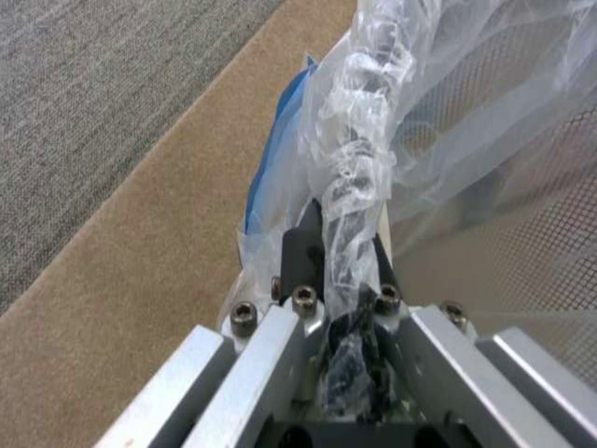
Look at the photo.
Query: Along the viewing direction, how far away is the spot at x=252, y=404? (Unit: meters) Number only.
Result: 0.064
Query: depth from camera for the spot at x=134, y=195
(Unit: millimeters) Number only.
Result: 411
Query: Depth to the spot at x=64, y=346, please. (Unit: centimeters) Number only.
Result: 34.0
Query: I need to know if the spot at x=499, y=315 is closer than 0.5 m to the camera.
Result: Yes
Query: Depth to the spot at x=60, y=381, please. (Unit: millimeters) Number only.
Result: 329
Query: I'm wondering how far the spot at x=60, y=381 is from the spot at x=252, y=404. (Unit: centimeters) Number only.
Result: 38.0
